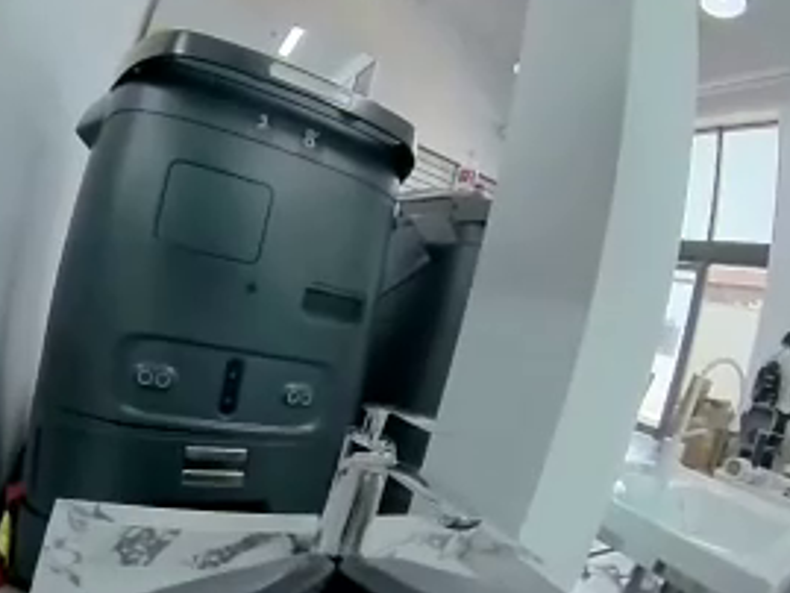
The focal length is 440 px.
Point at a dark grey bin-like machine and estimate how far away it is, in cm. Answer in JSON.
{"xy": [221, 292], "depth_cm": 63.6}
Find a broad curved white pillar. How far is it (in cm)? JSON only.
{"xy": [582, 204], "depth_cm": 54.3}
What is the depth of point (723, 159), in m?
4.38
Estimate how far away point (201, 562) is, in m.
0.34
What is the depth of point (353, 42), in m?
4.24
